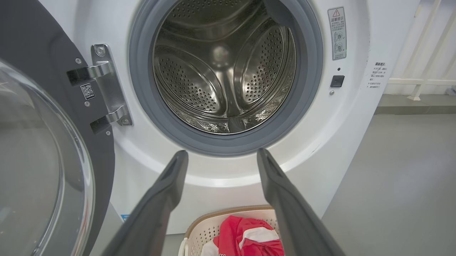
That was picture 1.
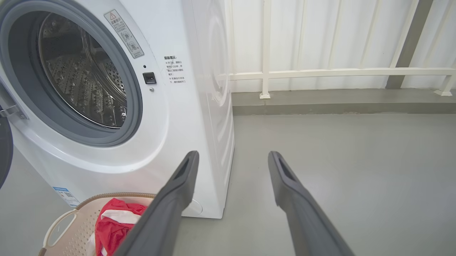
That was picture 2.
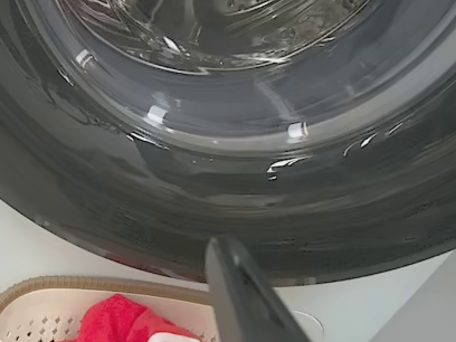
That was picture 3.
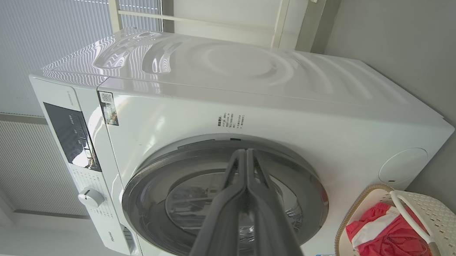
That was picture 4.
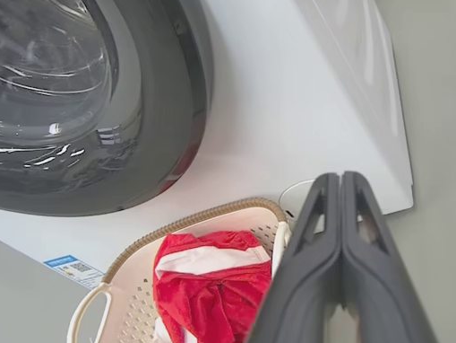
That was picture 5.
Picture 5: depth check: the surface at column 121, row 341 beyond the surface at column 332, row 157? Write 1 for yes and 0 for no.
1
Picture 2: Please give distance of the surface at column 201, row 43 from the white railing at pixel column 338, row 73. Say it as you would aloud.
One hundred fourteen centimetres.
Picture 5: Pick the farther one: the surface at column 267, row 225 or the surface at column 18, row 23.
The surface at column 267, row 225.
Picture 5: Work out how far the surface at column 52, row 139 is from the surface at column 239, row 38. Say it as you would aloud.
Twenty-eight centimetres.
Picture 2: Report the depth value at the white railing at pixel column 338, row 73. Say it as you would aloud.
One hundred thirteen centimetres.
